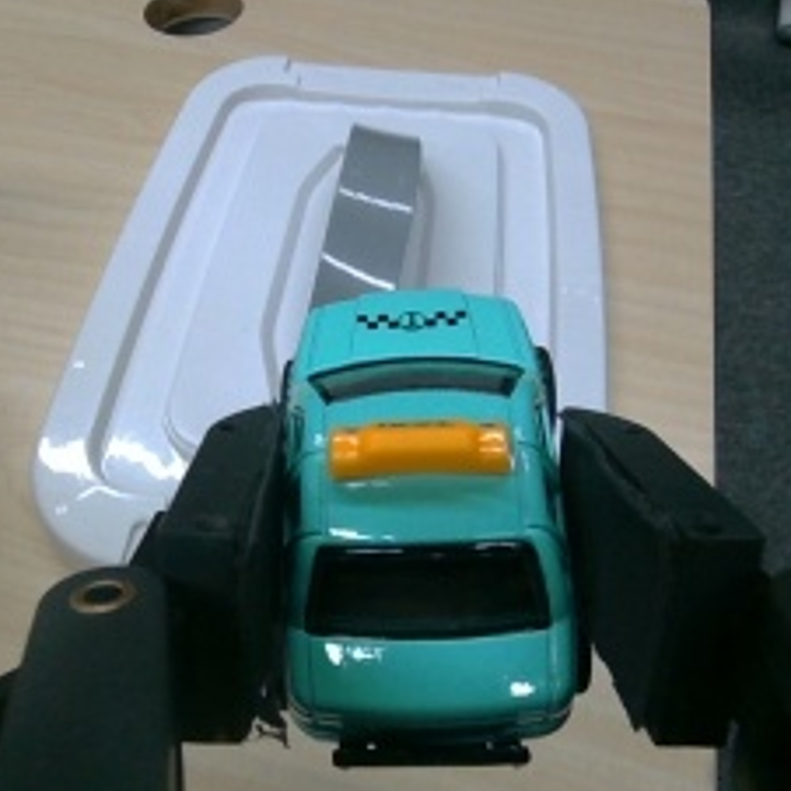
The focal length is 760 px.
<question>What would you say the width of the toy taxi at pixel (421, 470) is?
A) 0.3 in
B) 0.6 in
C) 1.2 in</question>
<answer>C</answer>
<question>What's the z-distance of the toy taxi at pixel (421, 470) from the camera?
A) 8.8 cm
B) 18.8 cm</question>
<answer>A</answer>
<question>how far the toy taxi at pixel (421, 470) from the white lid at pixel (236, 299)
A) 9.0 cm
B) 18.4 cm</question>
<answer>B</answer>
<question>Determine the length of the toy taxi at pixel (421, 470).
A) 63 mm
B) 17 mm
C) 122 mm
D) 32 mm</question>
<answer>A</answer>
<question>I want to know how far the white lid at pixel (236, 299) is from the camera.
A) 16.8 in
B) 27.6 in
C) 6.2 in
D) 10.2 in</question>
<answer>D</answer>
